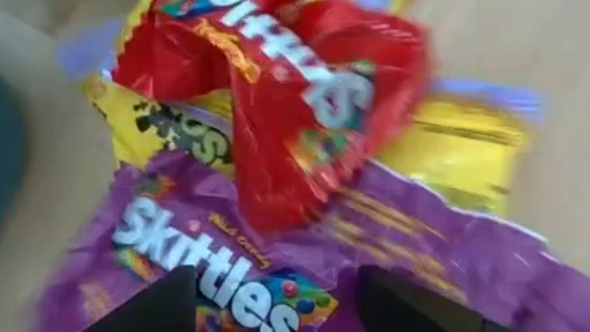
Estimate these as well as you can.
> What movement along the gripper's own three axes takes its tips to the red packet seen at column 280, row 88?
2 mm left / 48 mm up / 3 mm forward.
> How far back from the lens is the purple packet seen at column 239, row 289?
About 107 mm.
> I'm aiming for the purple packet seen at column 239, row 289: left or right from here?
Left.
